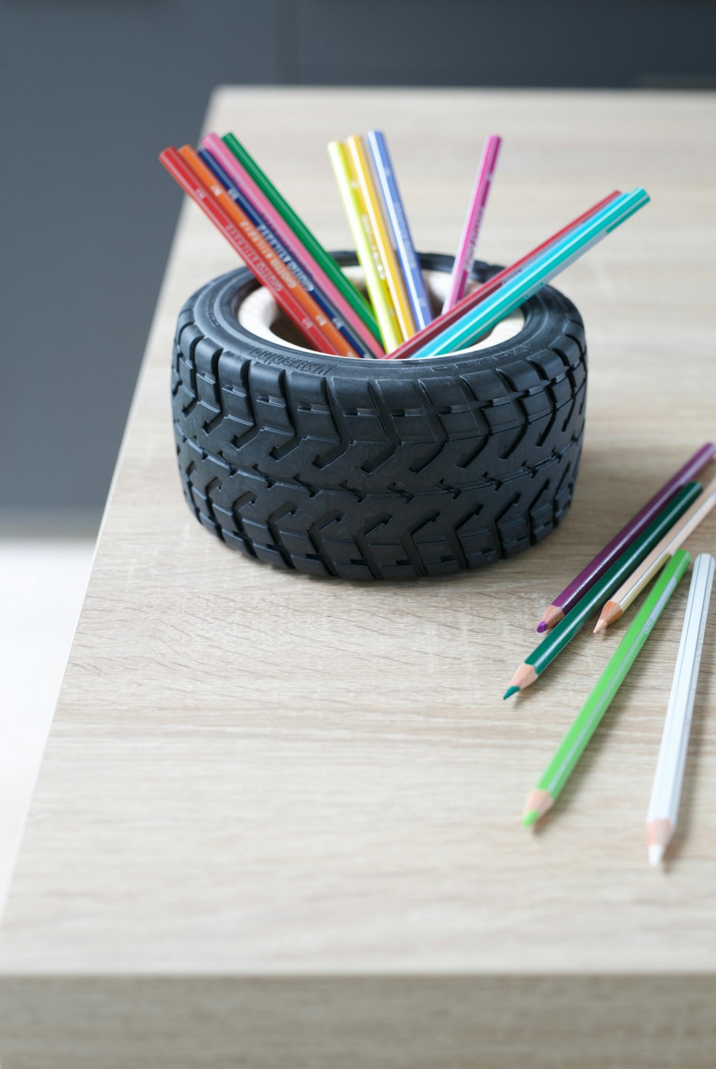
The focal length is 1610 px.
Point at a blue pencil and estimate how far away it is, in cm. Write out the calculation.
Position in the image: (532, 278)
Edge pixels: (413, 359), (646, 193)
Apparent size = √((646 − 413)² + (359 − 193)²) = 286 px
True size ≈ 11.2 cm
Distance = focal length × true size ÷ apparent size = 1610 × 11.2 ÷ 286 = 63.0 cm
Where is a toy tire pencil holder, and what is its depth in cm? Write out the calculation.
Position in the image: (377, 439)
Edge pixels: (176, 433), (579, 446)
Apparent size = √((579 − 176)² + (446 − 433)²) = 403 px
True size ≈ 15.1 cm
Distance = focal length × true size ÷ apparent size = 1610 × 15.1 ÷ 403 = 60.3 cm
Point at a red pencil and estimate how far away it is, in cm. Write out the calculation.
Position in the image: (485, 289)
Edge pixels: (378, 358), (618, 189)
Apparent size = √((618 − 378)² + (358 − 189)²) = 294 px
True size ≈ 11.6 cm
Distance = focal length × true size ÷ apparent size = 1610 × 11.6 ÷ 294 = 63.5 cm
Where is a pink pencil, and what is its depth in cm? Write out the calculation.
Position in the image: (288, 238)
Edge pixels: (209, 134), (380, 356)
Apparent size = √((380 − 209)² + (356 − 134)²) = 280 px
True size ≈ 11.2 cm
Distance = focal length × true size ÷ apparent size = 1610 × 11.2 ÷ 280 = 64.4 cm
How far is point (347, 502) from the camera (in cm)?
59.3
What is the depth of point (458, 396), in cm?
57.9
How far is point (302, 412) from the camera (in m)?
0.580
